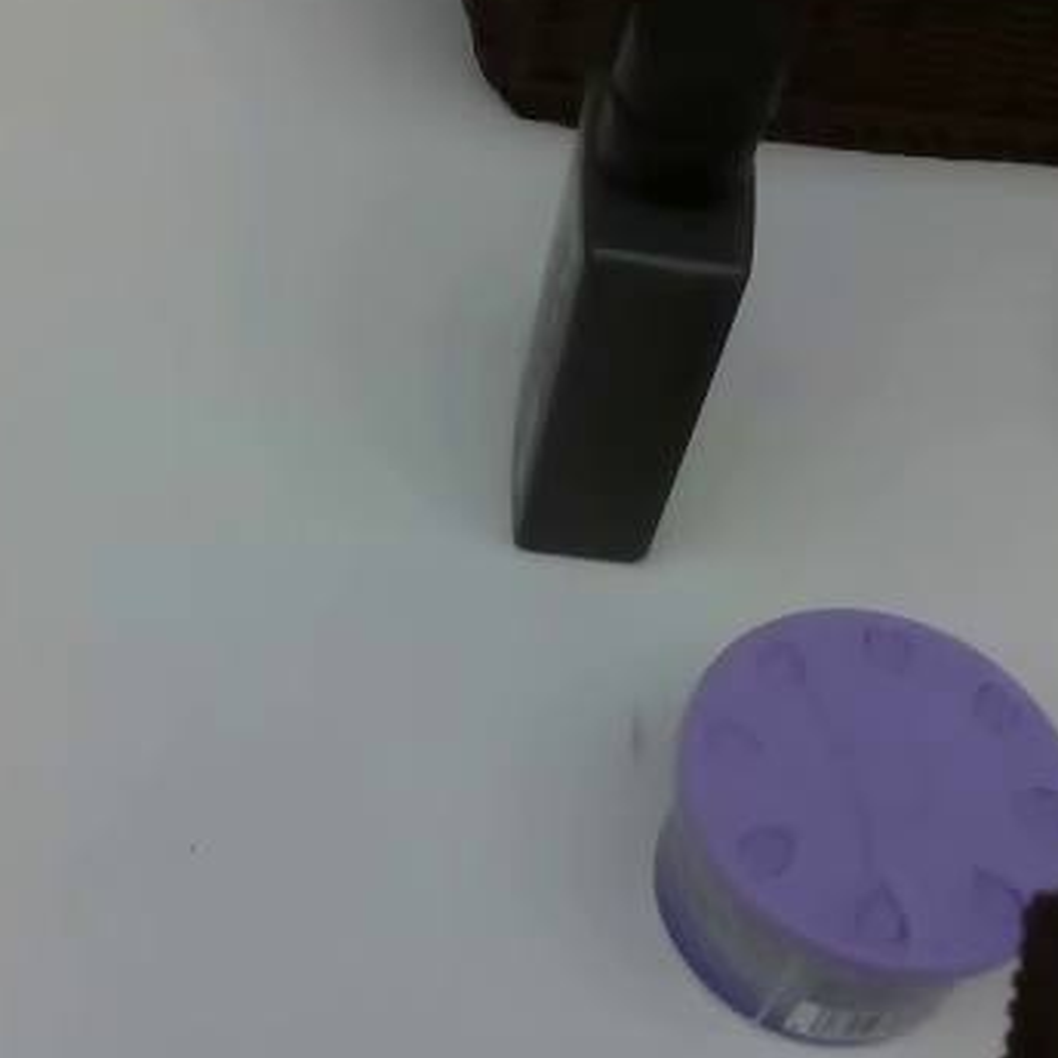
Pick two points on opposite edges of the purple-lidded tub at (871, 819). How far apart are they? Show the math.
True span ≈ 8.6 cm
Opposite edges: (710, 989), (990, 658)
Span in pixels = √((990 − 710)² + (989 − 658)²) = 434 px
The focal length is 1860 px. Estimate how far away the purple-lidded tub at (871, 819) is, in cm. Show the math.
Depth = focal length × true span / span in pixels = 1860 × 8.6 / 434 = 36.9 cm
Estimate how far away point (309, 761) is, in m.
0.405
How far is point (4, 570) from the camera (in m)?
0.429
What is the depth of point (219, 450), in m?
0.455
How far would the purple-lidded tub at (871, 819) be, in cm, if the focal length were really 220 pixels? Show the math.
Depth = focal length × true span / span in pixels = 220 × 8.6 / 434 = 4.4 cm
